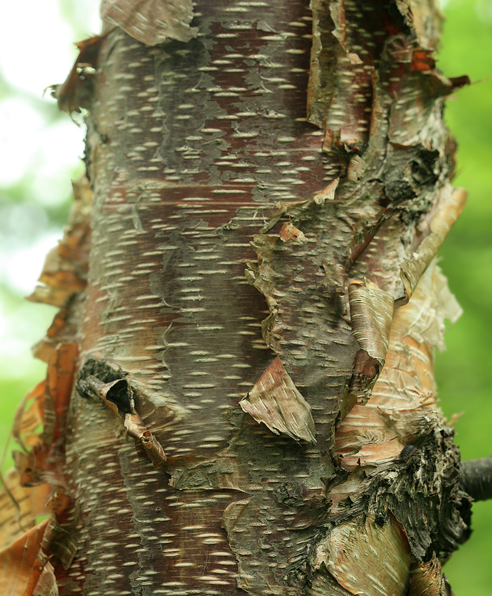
gripper aperture needed for the shredded bark flake near (368, 334)? -> 1.9 cm
Longest side of the shredded bark flake near (368, 334) — how long? -> 6.2 cm
camera to the shredded bark flake near (368, 334) distance pls -> 45.3 cm
